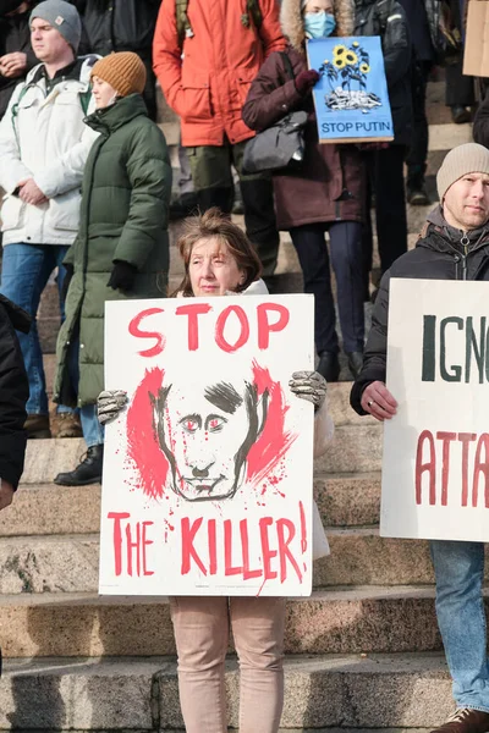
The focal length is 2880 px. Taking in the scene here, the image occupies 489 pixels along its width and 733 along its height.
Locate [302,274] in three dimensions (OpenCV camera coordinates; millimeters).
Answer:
(302, -480, 15008)

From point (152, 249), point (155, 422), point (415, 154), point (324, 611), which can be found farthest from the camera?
point (415, 154)

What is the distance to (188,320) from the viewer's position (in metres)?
8.59

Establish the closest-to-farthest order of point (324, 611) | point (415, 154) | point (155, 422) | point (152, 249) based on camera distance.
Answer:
1. point (155, 422)
2. point (324, 611)
3. point (152, 249)
4. point (415, 154)

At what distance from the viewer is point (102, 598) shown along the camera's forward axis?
35.7 feet

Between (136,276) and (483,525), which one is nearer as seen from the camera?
(483,525)

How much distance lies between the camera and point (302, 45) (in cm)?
1362

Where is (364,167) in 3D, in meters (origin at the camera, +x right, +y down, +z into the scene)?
(0.57, -0.94, 13.62)

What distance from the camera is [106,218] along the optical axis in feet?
40.8

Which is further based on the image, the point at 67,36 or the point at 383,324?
the point at 67,36

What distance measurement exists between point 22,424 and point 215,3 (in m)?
6.23

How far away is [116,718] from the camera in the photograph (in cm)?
993

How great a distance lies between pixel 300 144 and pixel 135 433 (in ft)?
16.1

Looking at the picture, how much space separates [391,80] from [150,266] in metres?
1.96

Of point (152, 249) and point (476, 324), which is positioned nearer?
point (476, 324)

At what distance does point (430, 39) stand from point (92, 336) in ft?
18.2

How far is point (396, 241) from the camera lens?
48.0ft

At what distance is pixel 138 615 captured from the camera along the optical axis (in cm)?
1052

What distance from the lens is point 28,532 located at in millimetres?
11750

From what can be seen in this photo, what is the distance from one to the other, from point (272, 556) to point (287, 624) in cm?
211

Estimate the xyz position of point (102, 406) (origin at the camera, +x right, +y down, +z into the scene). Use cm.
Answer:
(-43, 12, 862)

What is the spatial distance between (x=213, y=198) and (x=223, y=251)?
19.0 ft

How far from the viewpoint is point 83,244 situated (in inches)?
489
